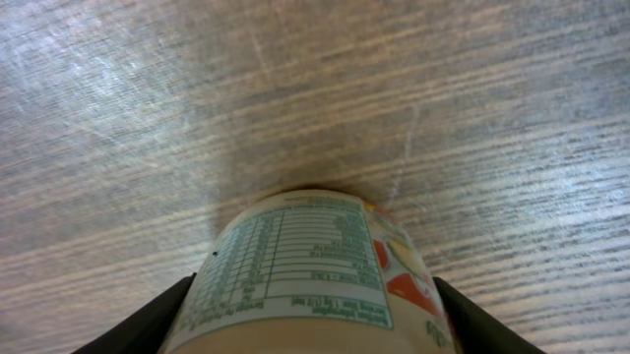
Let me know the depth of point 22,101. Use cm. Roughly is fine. about 9 centimetres
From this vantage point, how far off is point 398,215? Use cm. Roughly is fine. about 10 centimetres
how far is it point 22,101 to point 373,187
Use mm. about 103 millimetres
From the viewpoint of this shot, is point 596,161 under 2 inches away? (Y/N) N
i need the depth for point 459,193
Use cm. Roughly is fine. about 9 centimetres
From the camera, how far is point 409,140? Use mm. about 89 millimetres
